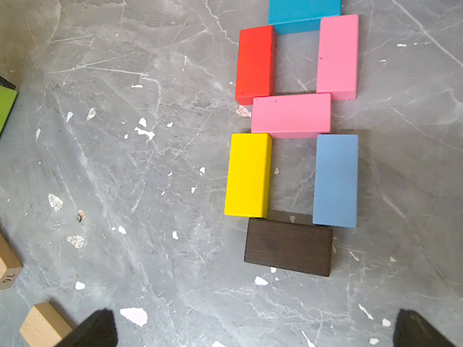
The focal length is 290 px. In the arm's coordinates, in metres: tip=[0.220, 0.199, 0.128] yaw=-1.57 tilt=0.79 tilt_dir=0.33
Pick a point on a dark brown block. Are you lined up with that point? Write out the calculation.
Dark brown block: at (288, 247)
Going straight down, the gripper lands at: (301, 285)
Offset right in the picture ≈ -0.006 m
Offset up in the picture ≈ 0.024 m
Picture right, in the arm's axes = (cos(yaw), sin(yaw)) = (cos(-1.57), sin(-1.57)) = (0.001, -1.000)
Picture up, in the arm's axes = (-sin(yaw), cos(yaw)) = (1.000, 0.001)
Move = offset right · picture right + offset up · picture up = -0.006 · (0.001, -1.000) + 0.024 · (1.000, 0.001) = (0.024, 0.006) m
Goal = tip + move = (0.220, 0.199) + (0.024, 0.006) = (0.244, 0.205) m
Length of the move = √(0.024² + 0.006²) = 0.025 m
Lined up (within 0.02 m)? 0.025 ≥ 0.02, so no
